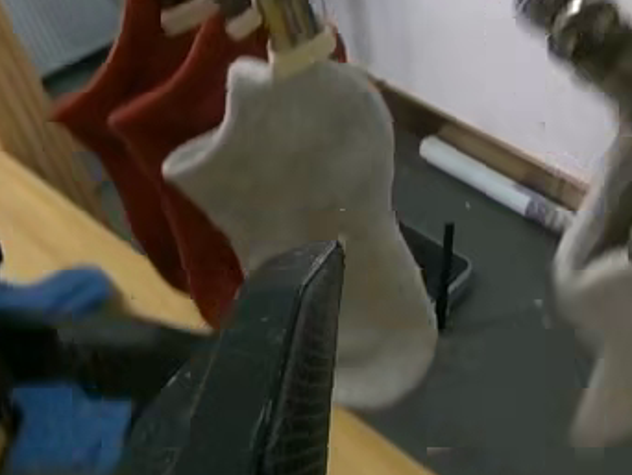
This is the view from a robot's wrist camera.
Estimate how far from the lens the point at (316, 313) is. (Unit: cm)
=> 8.4 cm or so.
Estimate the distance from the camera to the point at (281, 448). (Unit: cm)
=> 6.8 cm.
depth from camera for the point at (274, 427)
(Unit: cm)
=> It's 6.7 cm away.
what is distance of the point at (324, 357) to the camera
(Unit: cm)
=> Looks like 8.5 cm.
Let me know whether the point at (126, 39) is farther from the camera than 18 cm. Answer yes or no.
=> Yes.
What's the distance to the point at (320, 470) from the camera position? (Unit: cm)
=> Roughly 8.2 cm.
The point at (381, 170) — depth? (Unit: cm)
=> Around 26.5 cm.
